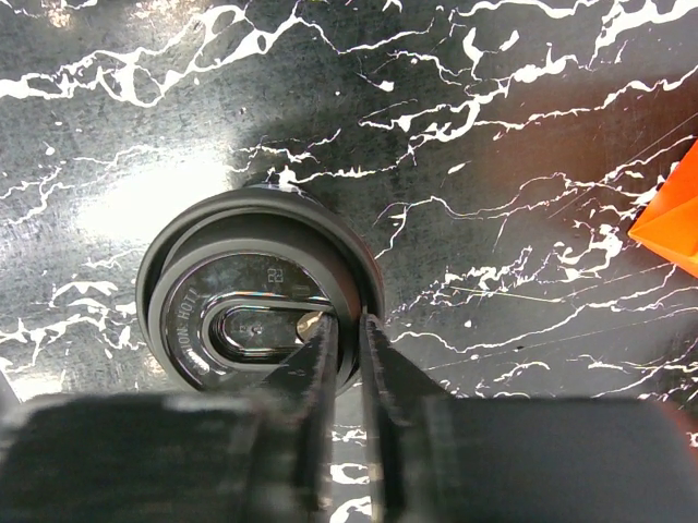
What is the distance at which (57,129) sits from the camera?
21.3 centimetres

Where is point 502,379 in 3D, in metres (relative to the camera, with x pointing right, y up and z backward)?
(0.105, -0.080, -0.301)

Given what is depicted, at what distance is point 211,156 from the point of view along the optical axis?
0.742 ft

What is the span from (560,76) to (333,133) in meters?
0.127

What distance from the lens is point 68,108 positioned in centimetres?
21.0

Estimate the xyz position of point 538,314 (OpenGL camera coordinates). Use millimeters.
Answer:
(123, -32, -284)

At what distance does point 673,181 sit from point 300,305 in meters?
0.251

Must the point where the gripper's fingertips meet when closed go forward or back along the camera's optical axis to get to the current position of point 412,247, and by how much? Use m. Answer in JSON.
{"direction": "forward", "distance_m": 0.108}

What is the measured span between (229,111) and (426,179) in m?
0.112

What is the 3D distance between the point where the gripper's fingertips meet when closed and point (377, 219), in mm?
111

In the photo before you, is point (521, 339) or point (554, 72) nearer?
point (554, 72)

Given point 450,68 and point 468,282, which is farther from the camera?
point 468,282

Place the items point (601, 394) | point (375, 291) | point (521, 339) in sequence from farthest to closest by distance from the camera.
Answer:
point (601, 394) → point (521, 339) → point (375, 291)

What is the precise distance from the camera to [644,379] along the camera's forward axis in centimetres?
31.6

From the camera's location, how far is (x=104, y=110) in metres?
0.212

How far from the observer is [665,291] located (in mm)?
289

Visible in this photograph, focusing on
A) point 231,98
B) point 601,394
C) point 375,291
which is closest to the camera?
point 375,291

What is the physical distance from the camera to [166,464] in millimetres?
39

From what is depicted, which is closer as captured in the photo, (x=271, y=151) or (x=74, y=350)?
(x=271, y=151)

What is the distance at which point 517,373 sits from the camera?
0.986ft

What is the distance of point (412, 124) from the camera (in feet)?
0.759

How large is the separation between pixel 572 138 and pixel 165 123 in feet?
0.734

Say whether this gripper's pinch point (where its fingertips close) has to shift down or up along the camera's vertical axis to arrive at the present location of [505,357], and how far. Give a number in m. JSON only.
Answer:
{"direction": "down", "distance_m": 0.044}

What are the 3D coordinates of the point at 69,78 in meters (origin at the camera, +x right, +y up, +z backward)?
(-0.139, 0.091, -0.206)

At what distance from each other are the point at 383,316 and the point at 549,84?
0.560ft

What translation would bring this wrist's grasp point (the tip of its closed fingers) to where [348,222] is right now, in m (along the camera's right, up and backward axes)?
(-0.001, 0.044, -0.098)

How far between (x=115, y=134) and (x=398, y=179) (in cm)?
15.1
